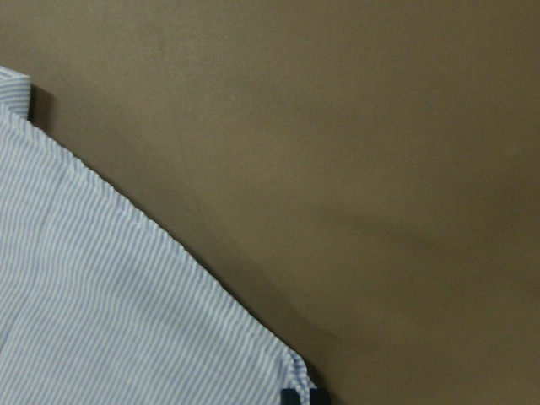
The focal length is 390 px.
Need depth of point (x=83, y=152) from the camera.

7.3 inches

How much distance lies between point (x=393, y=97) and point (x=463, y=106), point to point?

1.1 inches

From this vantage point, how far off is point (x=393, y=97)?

6.2 inches

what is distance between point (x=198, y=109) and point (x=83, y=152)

2.4 inches

